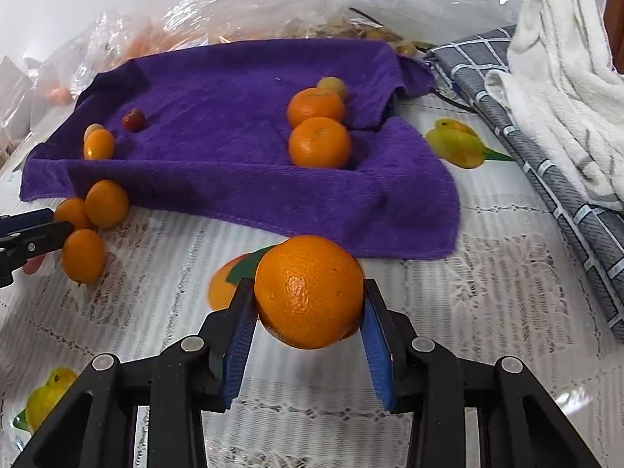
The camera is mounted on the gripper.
- larger camera distance the larger orange at (308, 282) or the purple cloth at (209, 152): purple cloth
- required jaw opening for the larger orange at (308, 282) (cm): 4
